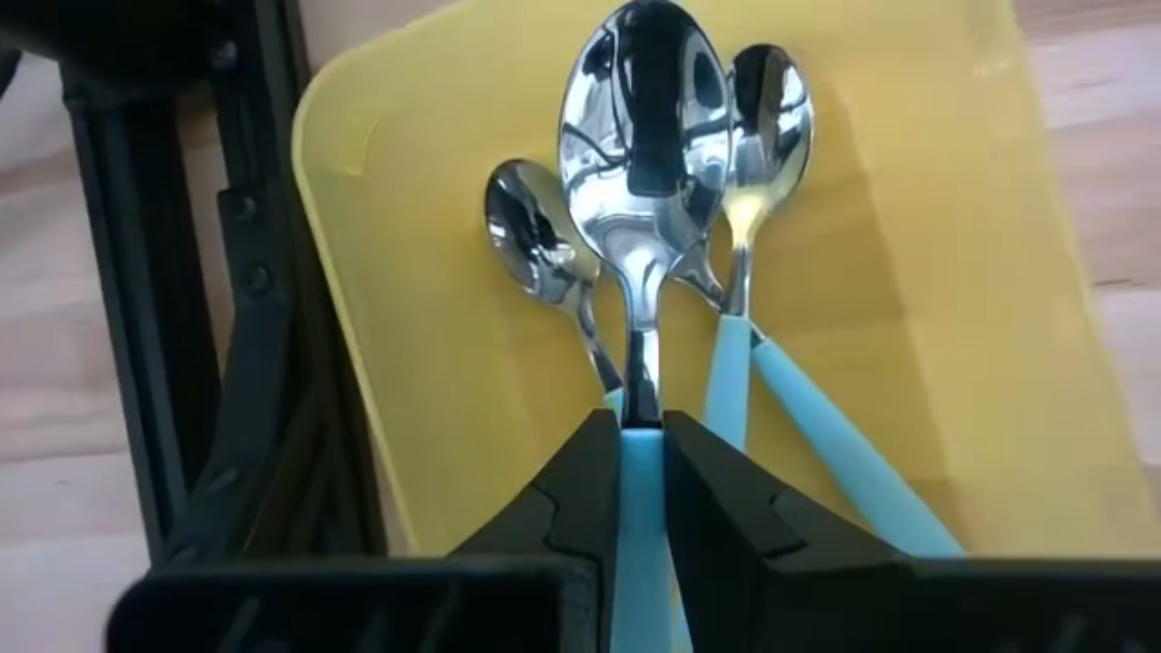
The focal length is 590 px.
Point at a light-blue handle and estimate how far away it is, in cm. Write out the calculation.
Pixel: (897, 514)
Edges: (833, 473), (868, 441)
Apparent size = sqrt((868 - 833)^2 + (473 - 441)^2) = 47 px
Real size: about 1.2 cm
Depth = focal length * real size / apparent size = 590 * 1.2 / 47 = 15.1 cm
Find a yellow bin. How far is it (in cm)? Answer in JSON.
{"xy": [920, 300], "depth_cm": 15.4}
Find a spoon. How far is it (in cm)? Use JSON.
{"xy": [646, 151], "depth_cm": 9.4}
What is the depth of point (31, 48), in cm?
14.7
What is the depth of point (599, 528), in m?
0.064
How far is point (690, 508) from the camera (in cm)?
8.4
